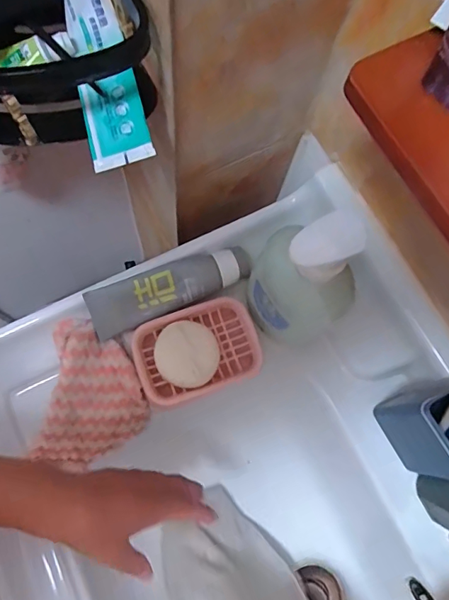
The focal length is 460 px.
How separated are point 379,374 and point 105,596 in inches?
15.45

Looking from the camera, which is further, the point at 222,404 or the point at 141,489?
the point at 222,404

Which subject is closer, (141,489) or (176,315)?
(141,489)

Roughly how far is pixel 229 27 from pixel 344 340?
32.5 cm

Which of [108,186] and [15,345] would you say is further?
[108,186]

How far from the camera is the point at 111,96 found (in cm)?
33.0

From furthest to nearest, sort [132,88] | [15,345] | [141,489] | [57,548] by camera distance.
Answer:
[57,548]
[15,345]
[141,489]
[132,88]

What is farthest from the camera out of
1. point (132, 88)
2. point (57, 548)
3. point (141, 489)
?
point (57, 548)

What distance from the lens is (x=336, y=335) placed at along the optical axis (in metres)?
0.52

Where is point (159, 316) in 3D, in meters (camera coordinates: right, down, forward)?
(-0.067, 0.017, 0.468)

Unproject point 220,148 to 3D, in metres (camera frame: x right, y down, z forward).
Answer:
(-0.005, -0.154, 0.468)

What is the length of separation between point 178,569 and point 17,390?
9.84 inches

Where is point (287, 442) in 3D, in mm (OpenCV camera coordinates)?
(74, 170, 577)

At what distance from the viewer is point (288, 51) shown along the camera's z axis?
0.38 m

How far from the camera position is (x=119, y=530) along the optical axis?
1.185 ft

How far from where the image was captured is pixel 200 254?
481 mm

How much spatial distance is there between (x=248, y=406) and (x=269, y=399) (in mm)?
25

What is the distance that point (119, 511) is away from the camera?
1.200ft

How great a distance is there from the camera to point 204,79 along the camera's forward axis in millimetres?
364

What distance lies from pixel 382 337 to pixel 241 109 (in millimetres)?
262

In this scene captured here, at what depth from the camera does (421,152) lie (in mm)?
268

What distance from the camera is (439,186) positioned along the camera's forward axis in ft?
0.87

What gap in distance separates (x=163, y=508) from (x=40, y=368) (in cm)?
18.8
